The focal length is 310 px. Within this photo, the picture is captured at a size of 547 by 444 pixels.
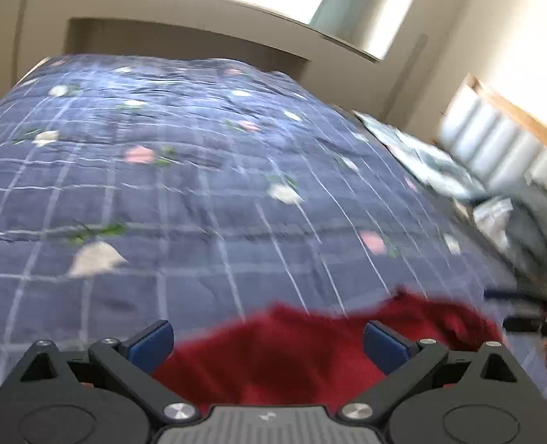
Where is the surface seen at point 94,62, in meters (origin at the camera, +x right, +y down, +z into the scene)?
(-0.552, -0.515, 0.731)

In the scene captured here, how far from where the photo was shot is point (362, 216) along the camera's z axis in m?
0.472

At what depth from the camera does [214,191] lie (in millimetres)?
397

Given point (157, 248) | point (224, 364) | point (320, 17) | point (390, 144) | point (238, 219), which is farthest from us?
point (320, 17)

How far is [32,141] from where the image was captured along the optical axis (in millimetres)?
339

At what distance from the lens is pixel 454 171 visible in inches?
46.06

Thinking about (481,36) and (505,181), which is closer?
(505,181)

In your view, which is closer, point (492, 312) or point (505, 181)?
point (492, 312)

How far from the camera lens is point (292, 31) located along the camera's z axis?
58.07 inches

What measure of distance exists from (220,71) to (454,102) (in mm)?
1454

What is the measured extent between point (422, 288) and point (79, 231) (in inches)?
16.62

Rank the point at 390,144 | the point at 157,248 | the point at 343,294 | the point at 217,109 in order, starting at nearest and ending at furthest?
1. the point at 157,248
2. the point at 343,294
3. the point at 217,109
4. the point at 390,144

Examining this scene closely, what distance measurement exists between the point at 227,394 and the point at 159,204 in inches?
9.02

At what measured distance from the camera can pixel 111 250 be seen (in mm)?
256

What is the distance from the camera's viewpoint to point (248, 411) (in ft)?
0.186

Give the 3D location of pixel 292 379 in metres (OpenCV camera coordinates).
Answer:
(0.015, 0.117, 0.205)

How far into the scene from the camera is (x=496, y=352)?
0.072 metres

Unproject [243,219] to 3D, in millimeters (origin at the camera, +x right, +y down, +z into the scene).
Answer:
(-37, -3, 373)

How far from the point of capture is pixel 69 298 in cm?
20.1

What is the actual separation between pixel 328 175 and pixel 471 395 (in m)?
0.515

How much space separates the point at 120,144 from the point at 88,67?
53.7 centimetres

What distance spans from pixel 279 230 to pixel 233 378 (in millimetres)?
217

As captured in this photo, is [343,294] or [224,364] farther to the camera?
[343,294]
